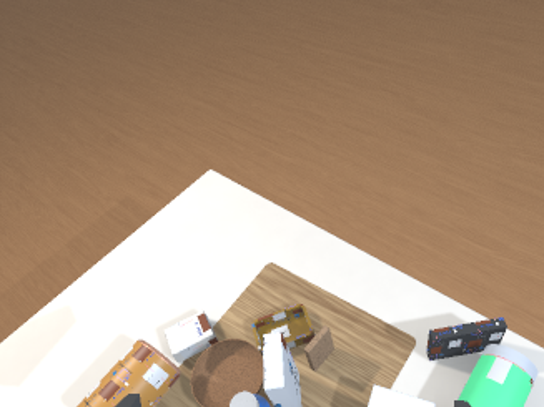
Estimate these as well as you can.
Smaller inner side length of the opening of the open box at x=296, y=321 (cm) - 4.3 centimetres
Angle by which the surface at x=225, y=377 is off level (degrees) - 0°
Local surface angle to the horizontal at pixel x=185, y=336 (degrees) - 1°
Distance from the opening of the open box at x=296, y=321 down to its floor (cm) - 1.6 centimetres
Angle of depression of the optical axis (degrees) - 46°
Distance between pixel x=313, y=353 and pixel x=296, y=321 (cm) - 8.8 centimetres
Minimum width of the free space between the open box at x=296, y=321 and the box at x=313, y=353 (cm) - 2.4 centimetres
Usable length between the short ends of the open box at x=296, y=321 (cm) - 7.1 centimetres
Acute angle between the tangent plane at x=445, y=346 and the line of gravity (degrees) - 1°
